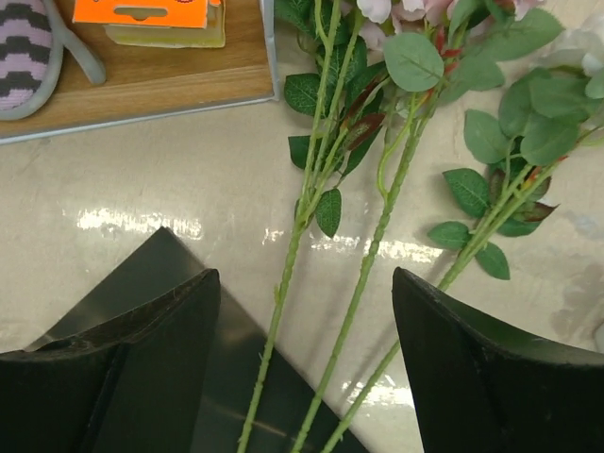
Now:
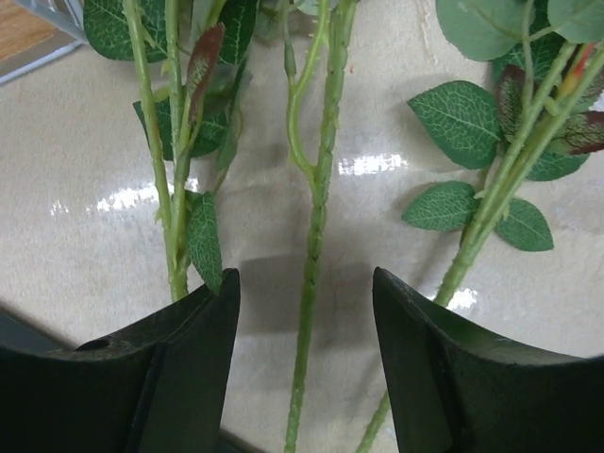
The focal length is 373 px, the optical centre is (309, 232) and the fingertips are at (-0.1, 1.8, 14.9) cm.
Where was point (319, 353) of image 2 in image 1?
[360, 313]
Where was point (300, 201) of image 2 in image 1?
[370, 212]
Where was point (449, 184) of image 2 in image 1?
[456, 223]
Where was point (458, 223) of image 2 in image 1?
[457, 246]
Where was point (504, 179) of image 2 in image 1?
[486, 227]
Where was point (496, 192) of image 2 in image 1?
[481, 233]
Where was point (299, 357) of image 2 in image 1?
[348, 314]
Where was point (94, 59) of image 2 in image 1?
[274, 108]
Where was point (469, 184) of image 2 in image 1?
[467, 226]
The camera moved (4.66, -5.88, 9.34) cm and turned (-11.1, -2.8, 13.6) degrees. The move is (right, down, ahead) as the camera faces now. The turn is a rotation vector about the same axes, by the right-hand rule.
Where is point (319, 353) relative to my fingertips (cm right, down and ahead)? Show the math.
Match in image 1: (360, 313)
Lens distortion: small
Corrected for the turn = (360, 313) rotated by (11.1, 2.8, -13.6) degrees = (386, 224)
Parallax in y = 224 - 353 = -129 px
Pixels from centre = 224 - 232 = -8 px
Depth = (focal length × move down - pixels from centre × move ahead) / parallax = (373 × (-5.88) - (-8) × 9.34) / (-129) = (-2193.24 - (-74.72)) / (-129) = -2118.52 / (-129) = 16.4 cm
Right of the camera = (x - centre x) × depth / focal length = (319 - 309) × 16.4 / 373 = 0.4 cm
Down from the camera = (y - centre y) × depth / focal length = (353 - 232) × 16.4 / 373 = 5.3 cm
From the fingertips = (right, down, depth) - fingertips = (0.4, 5.3, 16.4) - (-0.1, 1.8, 14.9) = (0.5, 3.5, 1.5) cm
Would closing now pinch that exact spot? no
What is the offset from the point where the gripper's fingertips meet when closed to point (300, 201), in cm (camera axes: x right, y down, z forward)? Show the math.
Match in image 1: (370, 212)
Lens distortion: small
Corrected for the turn = (370, 212) rotated by (11.1, 2.8, -13.6) degrees = (376, 121)
Parallax in y = 121 - 201 = -80 px
Pixels from centre = 121 - 232 = -111 px
Depth = (focal length × move down - pixels from centre × move ahead) / parallax = (373 × (-5.88) - (-111) × 9.34) / (-80) = (-2193.24 - (-1036.74)) / (-80) = -1156.5 / (-80) = 14.5 cm
Right of the camera = (x - centre x) × depth / focal length = (300 - 309) × 14.5 / 373 = -0.3 cm
Down from the camera = (y - centre y) × depth / focal length = (201 - 232) × 14.5 / 373 = -1.2 cm
From the fingertips = (right, down, depth) - fingertips = (-0.3, -1.2, 14.5) - (-0.1, 1.8, 14.9) = (-0.2, -3.0, -0.4) cm
Would closing now pinch that exact spot? no
